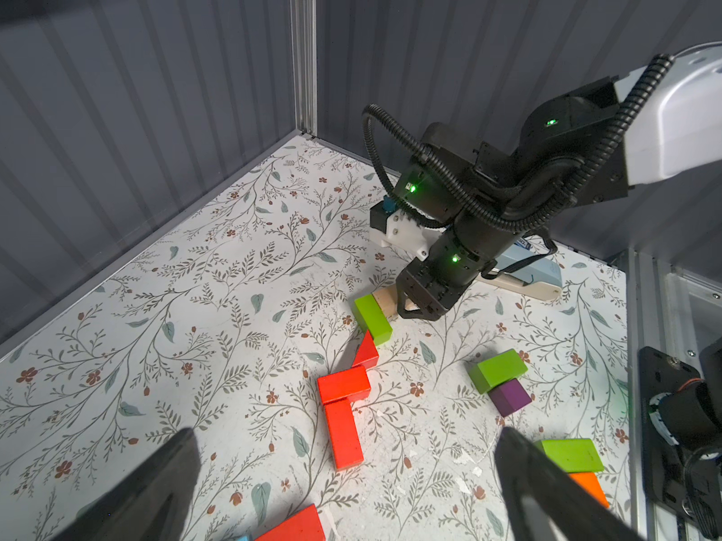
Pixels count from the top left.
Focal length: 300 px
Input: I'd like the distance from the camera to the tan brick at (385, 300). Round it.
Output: Roughly 43 cm from the viewpoint.
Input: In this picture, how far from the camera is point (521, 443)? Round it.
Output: It's 9 cm away.
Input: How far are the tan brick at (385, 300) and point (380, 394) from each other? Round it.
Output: roughly 12 cm
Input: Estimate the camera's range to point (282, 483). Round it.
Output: The camera is 32 cm from point (282, 483).
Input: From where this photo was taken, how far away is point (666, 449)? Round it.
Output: I'd say 38 cm.
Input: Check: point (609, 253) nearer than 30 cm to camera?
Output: Nope.
